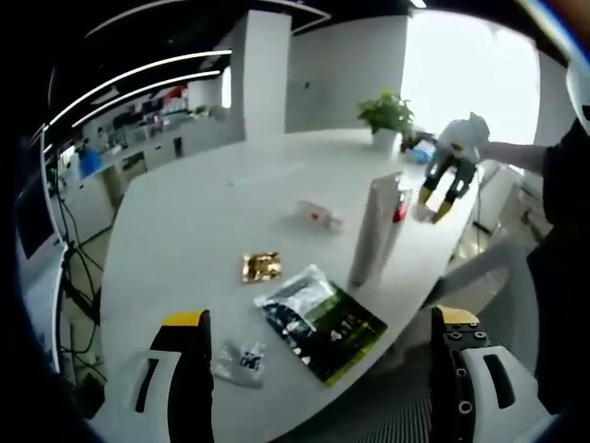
[INFO] the gold sachet breadth: 69 millimeters.
[INFO] the small bottle depth: 410 millimeters.
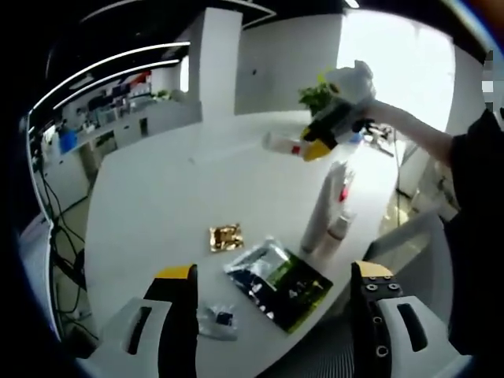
[INFO] the tall white tube depth: 197 millimeters.
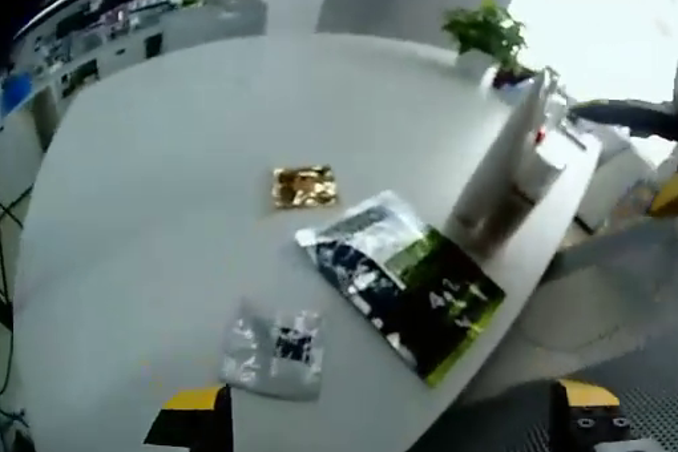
[INFO] the gold sachet depth: 261 millimeters.
